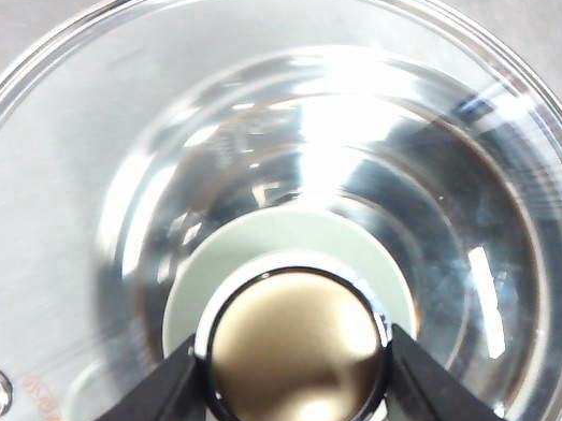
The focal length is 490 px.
Prompt: Work out which of point (x=109, y=141) and point (x=333, y=410) is closer to the camera.
Response: point (x=333, y=410)

Prompt: Point (x=140, y=20) from point (x=377, y=310), distance (centimeters)? Digits only.
Response: 12.9

Prompt: From this vantage point, how far off is point (x=308, y=419) (centimeters)? Digits only.
Response: 10.6

